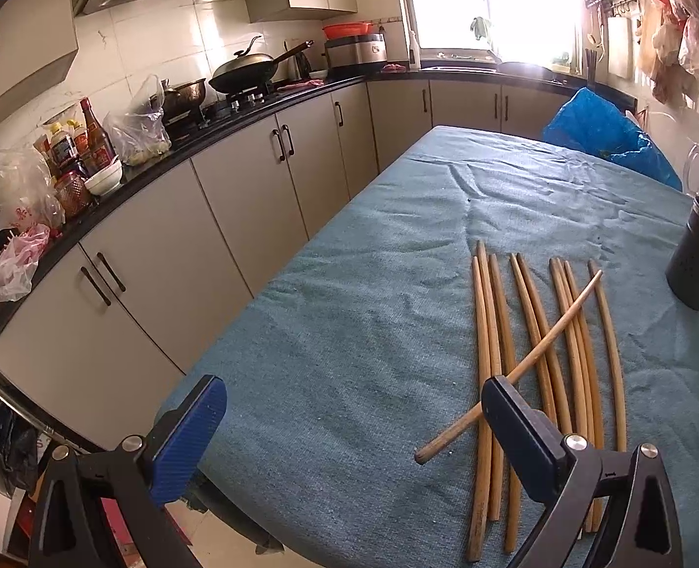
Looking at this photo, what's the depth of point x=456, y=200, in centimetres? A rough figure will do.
34
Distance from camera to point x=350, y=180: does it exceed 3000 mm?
No
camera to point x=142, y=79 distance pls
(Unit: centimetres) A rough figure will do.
83
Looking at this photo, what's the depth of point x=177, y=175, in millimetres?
701
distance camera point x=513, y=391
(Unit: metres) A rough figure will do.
0.09
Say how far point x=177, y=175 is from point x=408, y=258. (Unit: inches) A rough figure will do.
29
